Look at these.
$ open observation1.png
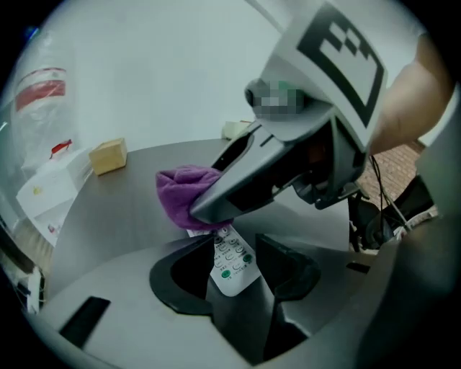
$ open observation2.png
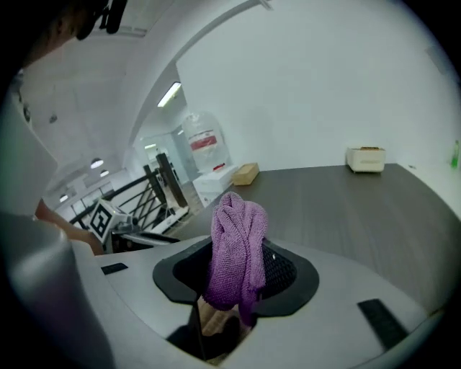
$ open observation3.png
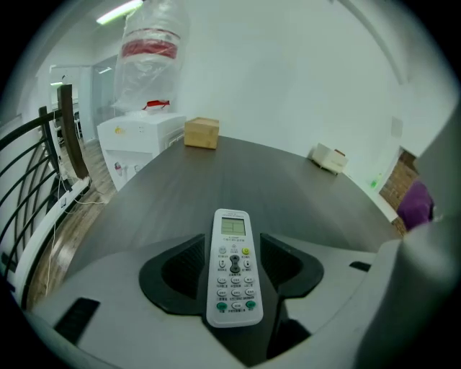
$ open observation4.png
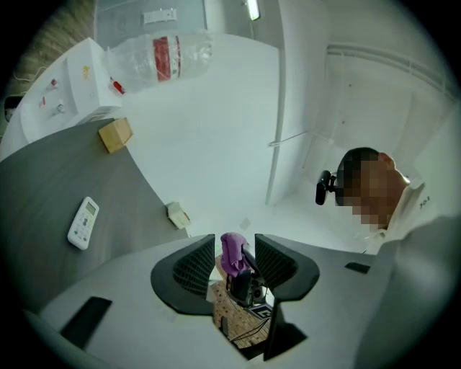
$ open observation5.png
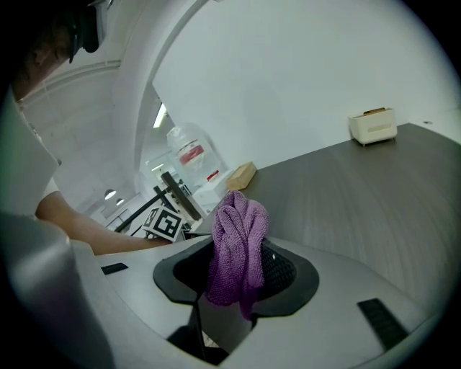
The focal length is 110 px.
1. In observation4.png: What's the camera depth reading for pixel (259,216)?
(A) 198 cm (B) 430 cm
A
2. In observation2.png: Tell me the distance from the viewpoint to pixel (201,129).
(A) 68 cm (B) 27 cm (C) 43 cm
A
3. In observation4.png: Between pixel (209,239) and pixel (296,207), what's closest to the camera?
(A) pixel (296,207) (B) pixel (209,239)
B
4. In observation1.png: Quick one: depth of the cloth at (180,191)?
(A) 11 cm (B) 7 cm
A
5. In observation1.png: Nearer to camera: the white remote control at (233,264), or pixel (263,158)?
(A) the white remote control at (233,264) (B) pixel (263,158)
B
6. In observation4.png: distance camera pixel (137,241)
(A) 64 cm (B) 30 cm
B
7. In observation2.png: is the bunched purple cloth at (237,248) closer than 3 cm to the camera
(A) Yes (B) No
B
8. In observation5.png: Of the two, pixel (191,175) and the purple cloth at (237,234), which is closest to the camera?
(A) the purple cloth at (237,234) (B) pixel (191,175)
A
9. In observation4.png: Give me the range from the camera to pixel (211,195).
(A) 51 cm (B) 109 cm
B
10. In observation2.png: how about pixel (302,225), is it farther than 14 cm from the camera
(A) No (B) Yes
B
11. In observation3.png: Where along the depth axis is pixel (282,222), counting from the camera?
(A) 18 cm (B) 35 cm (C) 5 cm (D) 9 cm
A
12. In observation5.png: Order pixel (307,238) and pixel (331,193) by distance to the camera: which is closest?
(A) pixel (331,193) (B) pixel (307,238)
B
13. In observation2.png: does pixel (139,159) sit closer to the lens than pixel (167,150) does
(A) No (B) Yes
B
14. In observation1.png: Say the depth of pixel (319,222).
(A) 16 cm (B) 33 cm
A
